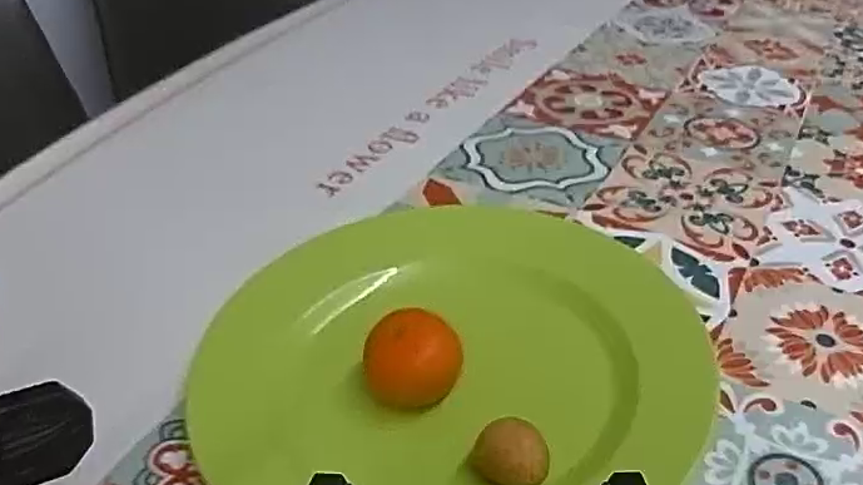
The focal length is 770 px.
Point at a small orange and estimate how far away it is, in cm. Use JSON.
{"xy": [412, 359], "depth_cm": 30.4}
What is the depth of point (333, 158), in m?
0.494
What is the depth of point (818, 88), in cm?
56.6
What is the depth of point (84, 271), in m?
0.409
